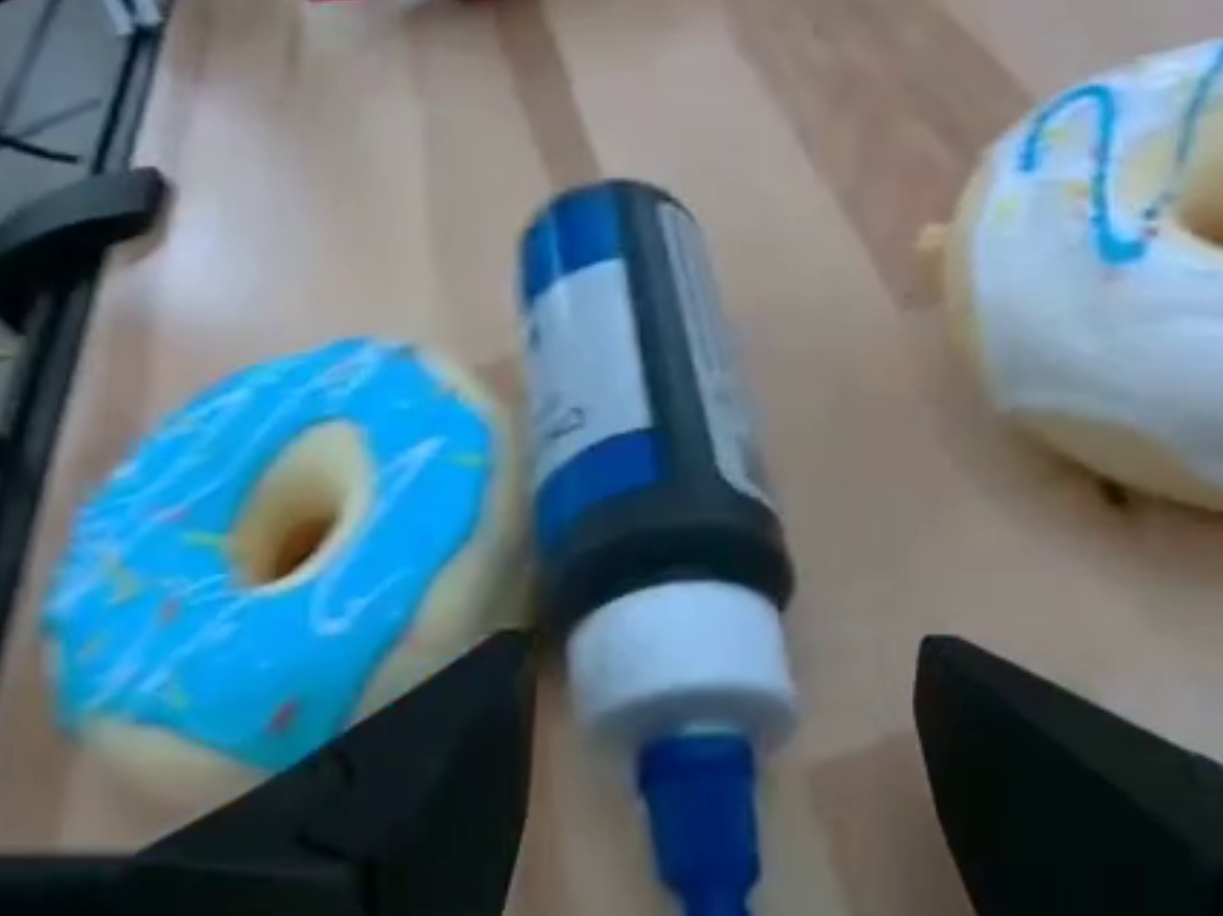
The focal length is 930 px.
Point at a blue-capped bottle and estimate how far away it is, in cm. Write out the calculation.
Location: (661, 549)
Endpoints: (547, 611), (786, 549)
Span in the image = sqrt((786 - 547)^2 + (611 - 549)^2) = 247 px
Physical span: about 3.1 cm
Depth = focal length * physical span / span in the image = 930 * 3.1 / 247 = 11.7 cm
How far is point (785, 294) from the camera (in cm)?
17.9
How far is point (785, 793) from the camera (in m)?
0.124
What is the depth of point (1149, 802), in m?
0.065
